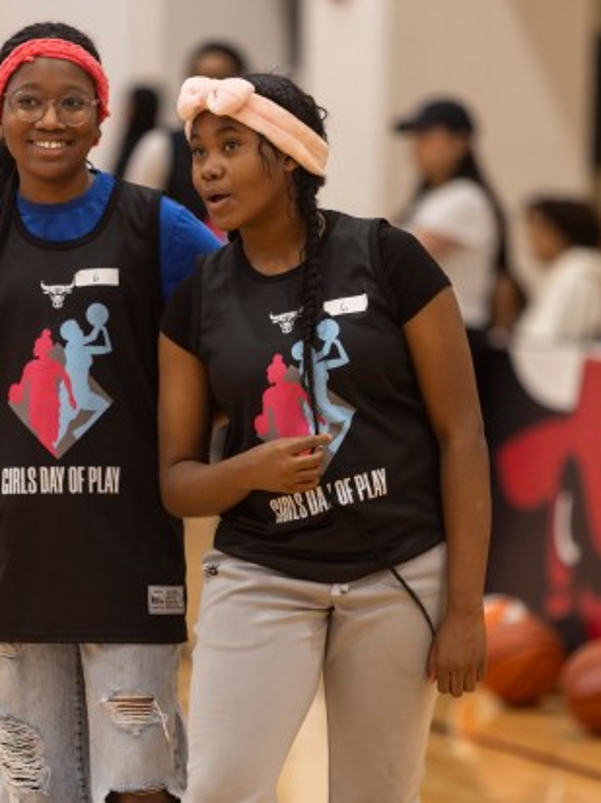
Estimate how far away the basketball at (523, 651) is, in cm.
1406.2
